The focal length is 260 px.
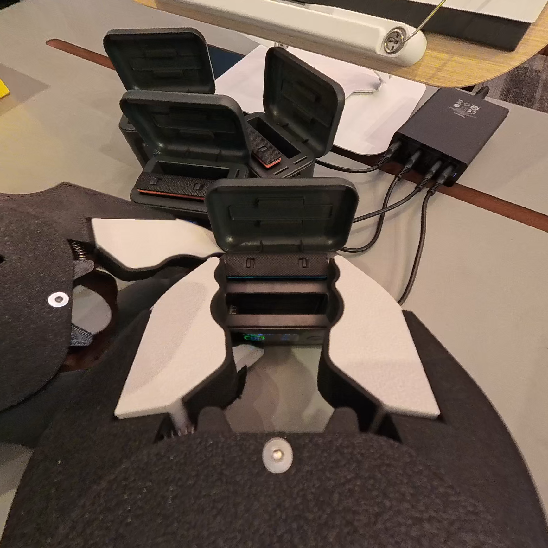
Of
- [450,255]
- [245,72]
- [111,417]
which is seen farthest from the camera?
[245,72]

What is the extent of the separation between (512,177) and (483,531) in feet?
1.012

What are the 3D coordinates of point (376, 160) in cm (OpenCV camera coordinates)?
(10.3, -11.4, 25.6)

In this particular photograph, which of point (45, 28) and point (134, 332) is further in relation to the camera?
point (45, 28)

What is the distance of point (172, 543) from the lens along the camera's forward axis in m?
0.039

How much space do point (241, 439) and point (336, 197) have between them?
113 millimetres

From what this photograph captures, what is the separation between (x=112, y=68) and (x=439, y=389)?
1.573 ft

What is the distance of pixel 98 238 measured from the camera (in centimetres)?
11.7

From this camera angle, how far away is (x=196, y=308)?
0.092 metres

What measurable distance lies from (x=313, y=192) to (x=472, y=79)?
0.408 ft

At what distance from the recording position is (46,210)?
0.109 meters

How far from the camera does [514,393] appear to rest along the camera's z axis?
6.17 inches

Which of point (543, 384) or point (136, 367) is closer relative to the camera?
point (136, 367)

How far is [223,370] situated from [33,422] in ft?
0.248

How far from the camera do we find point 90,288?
0.430 ft

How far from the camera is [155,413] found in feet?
0.199

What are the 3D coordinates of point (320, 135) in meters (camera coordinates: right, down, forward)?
(0.035, -0.102, 0.190)

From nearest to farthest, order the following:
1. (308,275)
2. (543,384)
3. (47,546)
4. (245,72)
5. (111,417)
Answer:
(47,546) < (111,417) < (308,275) < (543,384) < (245,72)

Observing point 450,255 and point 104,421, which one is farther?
point 450,255

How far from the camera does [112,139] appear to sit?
27.6 centimetres

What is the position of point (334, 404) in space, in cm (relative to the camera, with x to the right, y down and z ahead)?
(1.8, 3.8, 7.4)

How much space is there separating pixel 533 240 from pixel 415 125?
0.462ft

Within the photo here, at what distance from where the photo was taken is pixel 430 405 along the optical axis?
6.1 cm
